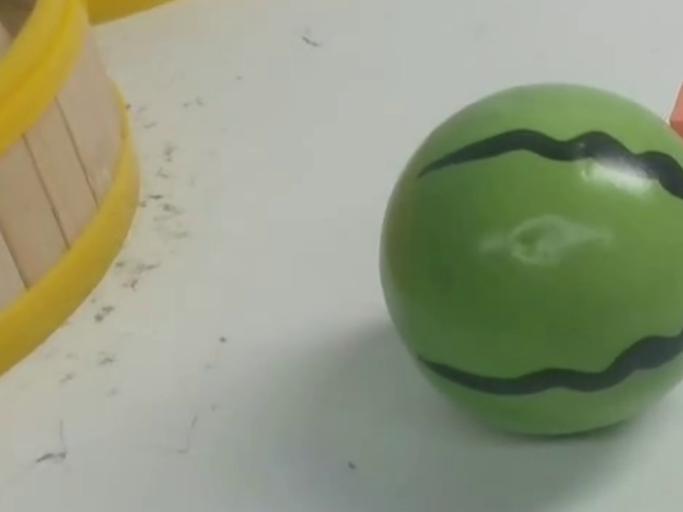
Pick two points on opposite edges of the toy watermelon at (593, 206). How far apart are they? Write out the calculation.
Actual span ≈ 6.8 cm
Edge pixels: (534, 84), (679, 382)
Apparent span = √((679 − 534)² + (382 − 84)²) = 331 px
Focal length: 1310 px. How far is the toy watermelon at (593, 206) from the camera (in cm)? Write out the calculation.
Distance = focal length × actual span ÷ apparent span = 1310 × 6.8 ÷ 331 = 26.9 cm
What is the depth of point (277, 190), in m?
0.381
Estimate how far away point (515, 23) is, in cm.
43.2
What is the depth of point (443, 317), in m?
0.260
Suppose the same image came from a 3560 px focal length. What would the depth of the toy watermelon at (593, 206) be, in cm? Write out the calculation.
Distance = focal length × actual span ÷ apparent span = 3560 × 6.8 ÷ 331 = 73.1 cm
